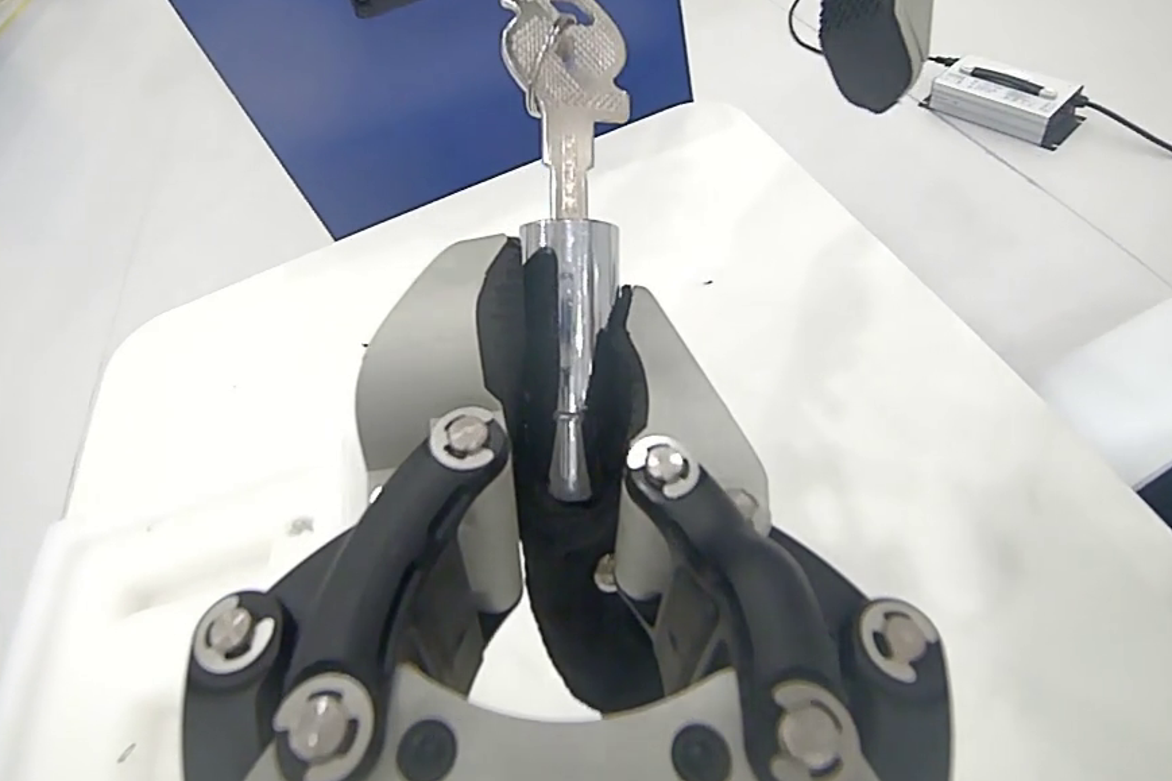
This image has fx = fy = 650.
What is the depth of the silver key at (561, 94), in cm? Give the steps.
Real size ≈ 2.0 cm
Edges: (527, 97), (623, 90)
Size in the image = √((623 − 527)² + (97 − 90)²) = 96 px
Depth = focal length × real size ÷ size in the image = 650 × 2.0 ÷ 96 = 13.5 cm
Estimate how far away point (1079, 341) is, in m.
0.990
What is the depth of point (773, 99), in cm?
162.8
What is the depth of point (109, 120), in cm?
254.0
